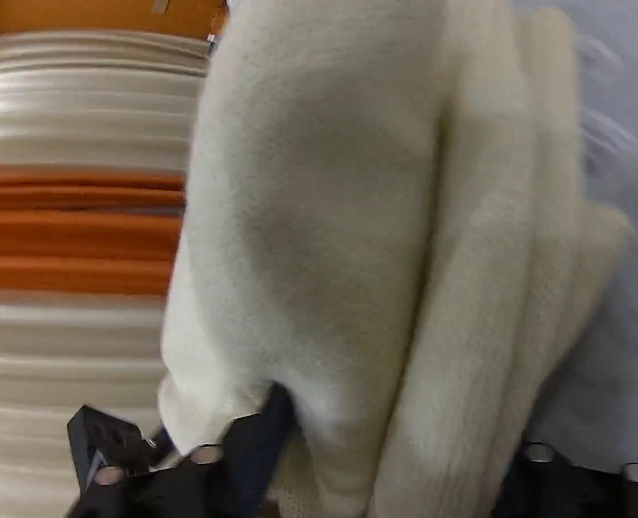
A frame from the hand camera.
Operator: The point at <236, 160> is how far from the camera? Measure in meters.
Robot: 0.070 m
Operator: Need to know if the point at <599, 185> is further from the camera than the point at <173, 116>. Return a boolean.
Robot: False
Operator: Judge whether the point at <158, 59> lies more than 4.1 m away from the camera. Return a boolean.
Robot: False
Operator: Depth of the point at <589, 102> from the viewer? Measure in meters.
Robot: 0.074 m
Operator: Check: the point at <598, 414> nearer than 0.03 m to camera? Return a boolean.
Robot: False
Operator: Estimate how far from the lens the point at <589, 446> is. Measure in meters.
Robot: 0.066 m
